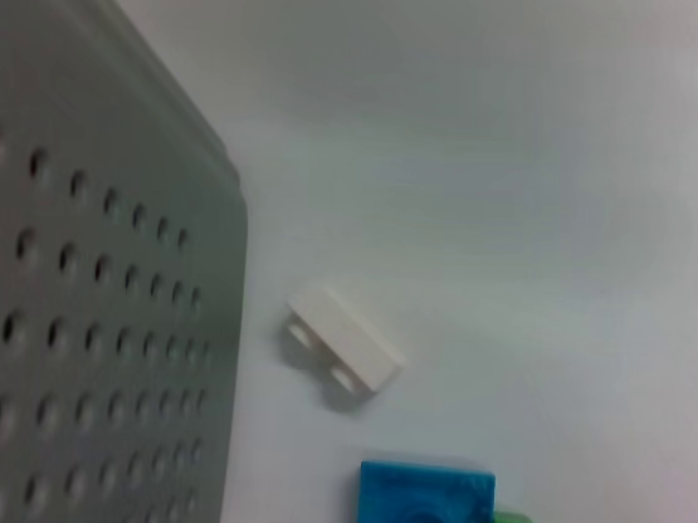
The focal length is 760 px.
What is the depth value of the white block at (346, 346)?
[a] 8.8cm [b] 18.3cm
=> b
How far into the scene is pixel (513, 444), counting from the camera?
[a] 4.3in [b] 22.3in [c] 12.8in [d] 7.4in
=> d
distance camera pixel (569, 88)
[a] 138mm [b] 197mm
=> b
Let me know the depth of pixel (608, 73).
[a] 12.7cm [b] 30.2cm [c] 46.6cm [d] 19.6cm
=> d
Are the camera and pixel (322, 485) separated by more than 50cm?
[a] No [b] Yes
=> a
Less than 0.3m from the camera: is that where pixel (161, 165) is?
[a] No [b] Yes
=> b
